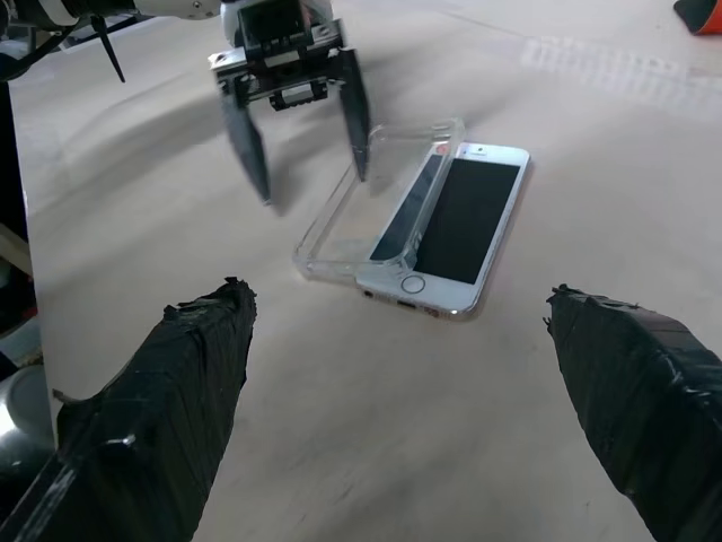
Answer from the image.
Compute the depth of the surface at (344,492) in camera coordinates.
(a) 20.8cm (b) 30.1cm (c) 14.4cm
c
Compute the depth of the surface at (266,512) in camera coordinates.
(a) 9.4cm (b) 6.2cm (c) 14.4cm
c
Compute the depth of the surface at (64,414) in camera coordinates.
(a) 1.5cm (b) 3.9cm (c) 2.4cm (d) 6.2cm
d
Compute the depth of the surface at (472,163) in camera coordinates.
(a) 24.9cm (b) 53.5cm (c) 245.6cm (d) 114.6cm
a
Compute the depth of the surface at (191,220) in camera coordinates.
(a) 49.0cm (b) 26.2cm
b
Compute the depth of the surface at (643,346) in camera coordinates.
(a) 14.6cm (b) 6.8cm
b
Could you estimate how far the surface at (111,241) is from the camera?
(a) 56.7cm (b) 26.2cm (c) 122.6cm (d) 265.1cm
b
